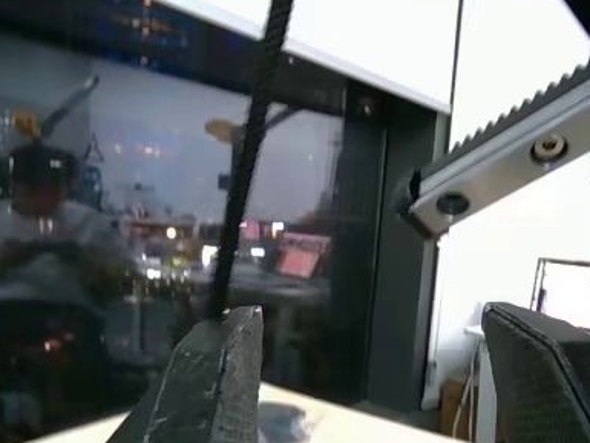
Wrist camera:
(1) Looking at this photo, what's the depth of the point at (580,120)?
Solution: 9.8 centimetres
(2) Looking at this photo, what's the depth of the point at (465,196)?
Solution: 10.8 centimetres
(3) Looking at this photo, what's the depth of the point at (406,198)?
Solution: 11.6 centimetres
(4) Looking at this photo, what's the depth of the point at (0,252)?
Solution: 102.0 centimetres
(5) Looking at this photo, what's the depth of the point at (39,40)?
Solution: 101.9 centimetres
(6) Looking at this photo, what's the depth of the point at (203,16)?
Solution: 103.9 centimetres
